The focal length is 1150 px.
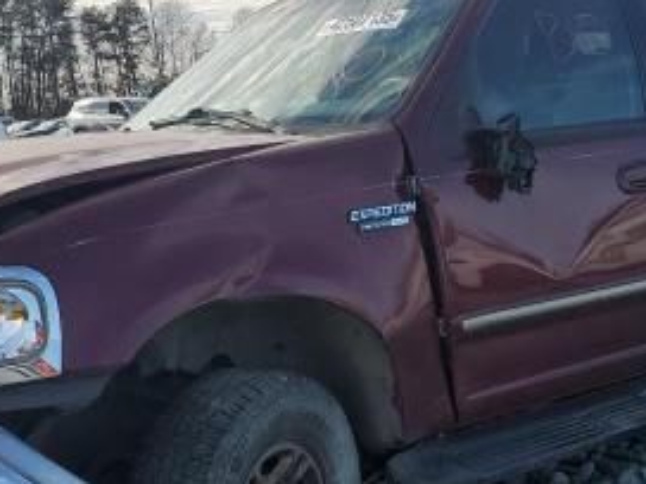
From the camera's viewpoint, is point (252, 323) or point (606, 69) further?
point (606, 69)

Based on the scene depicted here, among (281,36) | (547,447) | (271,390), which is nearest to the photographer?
(271,390)

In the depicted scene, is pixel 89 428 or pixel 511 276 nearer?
pixel 89 428

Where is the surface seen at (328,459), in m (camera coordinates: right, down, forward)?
(0.02, 0.61, 3.20)

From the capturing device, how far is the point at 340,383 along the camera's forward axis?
347cm

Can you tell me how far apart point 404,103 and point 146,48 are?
77.9 metres

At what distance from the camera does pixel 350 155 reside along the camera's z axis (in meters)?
3.37

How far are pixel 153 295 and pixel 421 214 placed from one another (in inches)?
36.9

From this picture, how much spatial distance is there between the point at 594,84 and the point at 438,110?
31.7 inches

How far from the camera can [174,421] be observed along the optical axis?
9.77 feet

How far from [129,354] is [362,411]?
900mm

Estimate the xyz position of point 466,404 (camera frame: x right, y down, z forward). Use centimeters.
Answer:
(46, 52, 361)

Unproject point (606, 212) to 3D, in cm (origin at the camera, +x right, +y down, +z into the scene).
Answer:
(98, -10, 394)

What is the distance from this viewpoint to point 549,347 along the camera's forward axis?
3804 mm

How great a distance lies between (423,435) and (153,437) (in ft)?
3.10

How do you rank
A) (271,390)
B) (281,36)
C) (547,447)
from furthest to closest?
(281,36), (547,447), (271,390)

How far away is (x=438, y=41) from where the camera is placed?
3.75 m

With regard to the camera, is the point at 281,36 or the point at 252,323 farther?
the point at 281,36

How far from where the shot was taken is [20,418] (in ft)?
9.13

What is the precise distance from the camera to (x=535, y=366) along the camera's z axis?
3785mm

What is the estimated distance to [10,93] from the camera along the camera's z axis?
77574mm

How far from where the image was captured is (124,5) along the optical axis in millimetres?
77290

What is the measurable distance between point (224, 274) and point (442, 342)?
83cm
